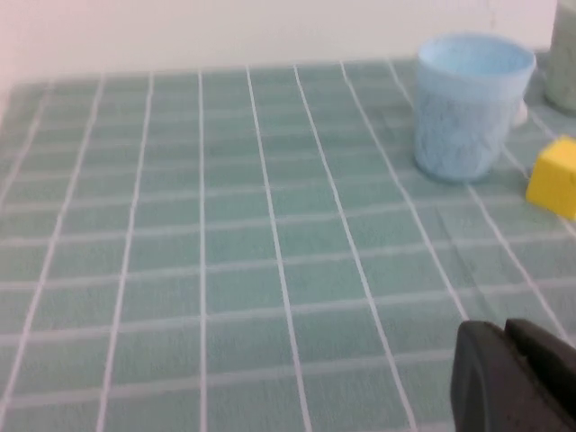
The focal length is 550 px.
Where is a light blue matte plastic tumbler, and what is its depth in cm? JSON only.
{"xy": [472, 103], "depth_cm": 36.0}
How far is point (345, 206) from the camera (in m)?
0.390
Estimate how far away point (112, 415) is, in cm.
26.3
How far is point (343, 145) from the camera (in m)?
0.456
